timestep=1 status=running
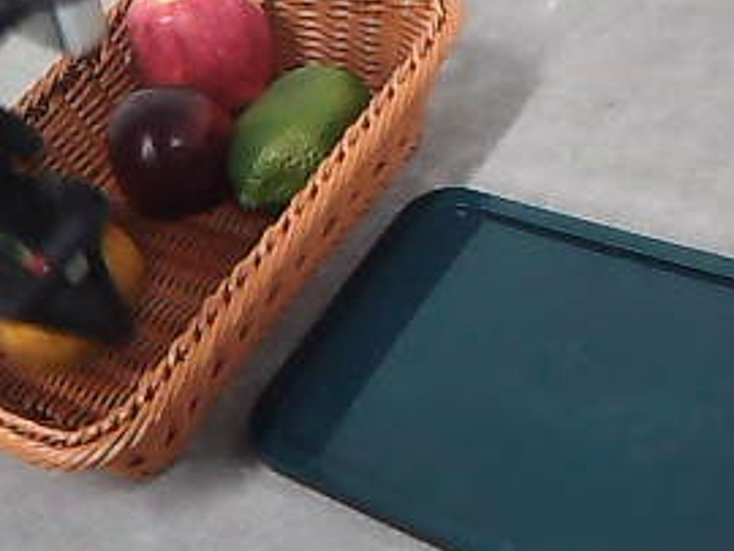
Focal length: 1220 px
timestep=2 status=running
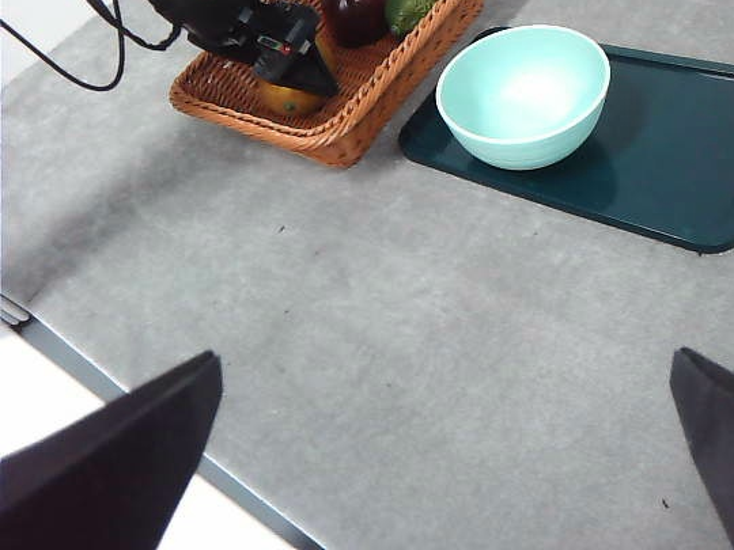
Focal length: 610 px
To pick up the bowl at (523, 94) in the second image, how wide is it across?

118 mm

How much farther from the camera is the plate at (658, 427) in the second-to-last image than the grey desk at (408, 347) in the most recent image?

69 mm

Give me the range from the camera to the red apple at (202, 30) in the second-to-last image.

581 mm

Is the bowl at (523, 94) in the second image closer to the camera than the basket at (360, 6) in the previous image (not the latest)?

yes

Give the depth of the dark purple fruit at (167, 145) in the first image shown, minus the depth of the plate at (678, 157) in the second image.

127 mm

